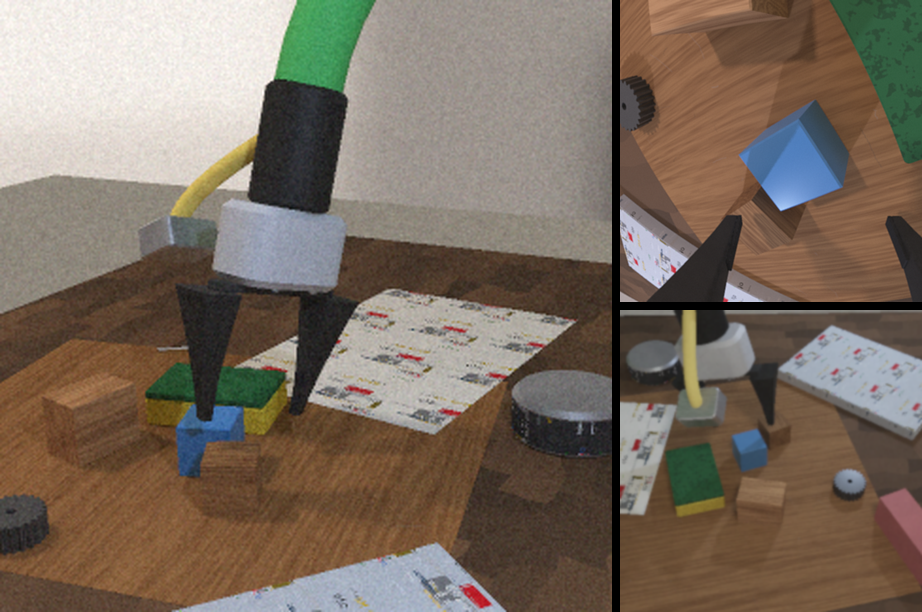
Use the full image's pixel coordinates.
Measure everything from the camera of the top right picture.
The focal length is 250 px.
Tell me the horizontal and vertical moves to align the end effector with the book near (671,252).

Left 144 mm and down 113 mm.

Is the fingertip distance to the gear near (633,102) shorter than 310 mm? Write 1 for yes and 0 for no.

1

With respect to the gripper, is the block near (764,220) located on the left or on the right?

Left.

